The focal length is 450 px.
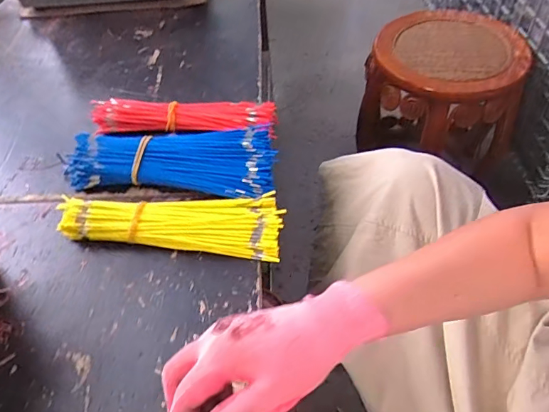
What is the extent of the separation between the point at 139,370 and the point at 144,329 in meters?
0.038

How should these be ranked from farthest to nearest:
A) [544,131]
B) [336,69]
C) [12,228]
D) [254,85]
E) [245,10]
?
[336,69] → [544,131] → [245,10] → [254,85] → [12,228]

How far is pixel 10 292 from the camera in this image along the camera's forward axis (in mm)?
456

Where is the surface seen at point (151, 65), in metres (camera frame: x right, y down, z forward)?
(-0.192, -0.218, 0.687)

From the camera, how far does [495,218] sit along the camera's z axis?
1.249 feet

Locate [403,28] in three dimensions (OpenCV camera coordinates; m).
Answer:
(0.291, -0.402, 1.018)

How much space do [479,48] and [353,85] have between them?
1.776ft

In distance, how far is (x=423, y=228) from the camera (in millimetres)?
505

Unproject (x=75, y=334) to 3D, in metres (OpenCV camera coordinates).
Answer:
(-0.191, 0.124, 0.426)

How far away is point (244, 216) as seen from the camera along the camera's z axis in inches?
18.75

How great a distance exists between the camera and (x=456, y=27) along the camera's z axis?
1012mm

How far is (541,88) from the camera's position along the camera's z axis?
3.041ft

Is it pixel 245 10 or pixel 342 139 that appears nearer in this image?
pixel 245 10

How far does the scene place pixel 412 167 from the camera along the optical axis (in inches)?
20.97

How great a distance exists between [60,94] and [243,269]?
423 millimetres

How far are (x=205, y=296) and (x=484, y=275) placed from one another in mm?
249

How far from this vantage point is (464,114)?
930mm

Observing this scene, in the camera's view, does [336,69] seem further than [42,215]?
Yes

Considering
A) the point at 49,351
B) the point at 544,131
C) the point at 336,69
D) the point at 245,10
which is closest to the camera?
the point at 49,351

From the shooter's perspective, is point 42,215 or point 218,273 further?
point 42,215

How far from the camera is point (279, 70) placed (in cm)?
152.6

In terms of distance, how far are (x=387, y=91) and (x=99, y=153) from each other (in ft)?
2.102

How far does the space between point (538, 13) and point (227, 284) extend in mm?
894
